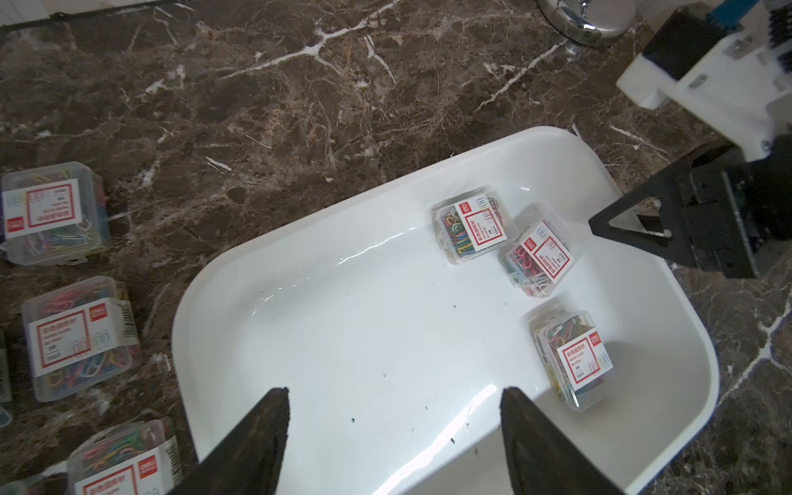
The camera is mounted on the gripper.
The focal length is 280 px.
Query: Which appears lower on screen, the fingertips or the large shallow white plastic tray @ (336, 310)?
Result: the fingertips
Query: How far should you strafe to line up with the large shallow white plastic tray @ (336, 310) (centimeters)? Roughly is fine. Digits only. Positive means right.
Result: -5
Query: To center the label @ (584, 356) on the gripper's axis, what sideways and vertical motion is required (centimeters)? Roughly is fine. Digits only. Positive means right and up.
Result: (17, -10)
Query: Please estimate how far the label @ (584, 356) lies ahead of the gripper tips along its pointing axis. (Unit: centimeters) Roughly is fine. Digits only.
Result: 11
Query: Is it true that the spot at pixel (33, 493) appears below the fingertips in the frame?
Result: yes
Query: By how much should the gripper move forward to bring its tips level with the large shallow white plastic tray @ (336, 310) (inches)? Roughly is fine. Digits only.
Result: 5
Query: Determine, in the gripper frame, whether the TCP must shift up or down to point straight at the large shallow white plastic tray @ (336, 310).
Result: down
